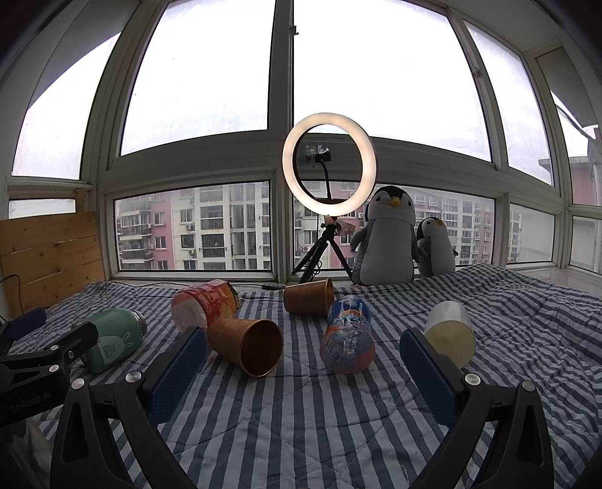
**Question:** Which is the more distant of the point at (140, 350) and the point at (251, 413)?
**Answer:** The point at (140, 350).

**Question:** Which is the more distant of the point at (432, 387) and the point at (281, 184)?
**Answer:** The point at (281, 184).

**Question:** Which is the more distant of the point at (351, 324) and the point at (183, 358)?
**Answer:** The point at (351, 324).

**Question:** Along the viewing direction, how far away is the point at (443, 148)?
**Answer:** 26.0 inches.

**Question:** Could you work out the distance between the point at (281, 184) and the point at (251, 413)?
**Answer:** 22.5 inches.

